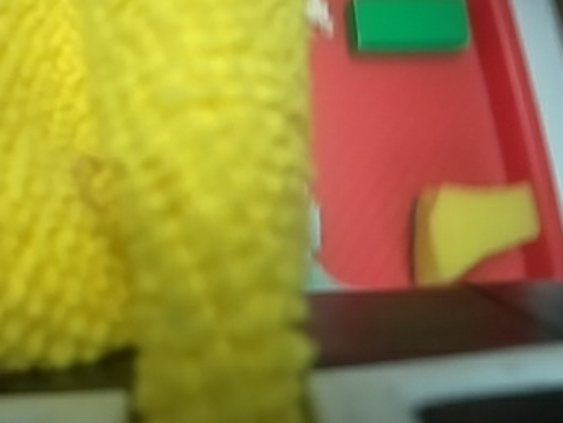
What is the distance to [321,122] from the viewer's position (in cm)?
28.4

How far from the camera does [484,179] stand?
298mm

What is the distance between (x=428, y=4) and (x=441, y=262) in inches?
5.40

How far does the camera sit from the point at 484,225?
0.27m

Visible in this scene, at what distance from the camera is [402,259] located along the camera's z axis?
287 millimetres

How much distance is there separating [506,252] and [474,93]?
87 millimetres

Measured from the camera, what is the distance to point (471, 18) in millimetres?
303

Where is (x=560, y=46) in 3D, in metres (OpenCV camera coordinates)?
(0.166, -0.097, 0.321)

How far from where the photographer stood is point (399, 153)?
0.29m

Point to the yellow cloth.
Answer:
[168, 103]

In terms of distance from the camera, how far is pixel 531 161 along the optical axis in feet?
0.94

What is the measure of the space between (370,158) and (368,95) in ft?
0.11

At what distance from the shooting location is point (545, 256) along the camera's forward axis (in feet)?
0.93

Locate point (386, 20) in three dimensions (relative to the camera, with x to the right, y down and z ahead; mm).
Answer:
(56, -100, 283)

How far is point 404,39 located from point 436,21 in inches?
0.85
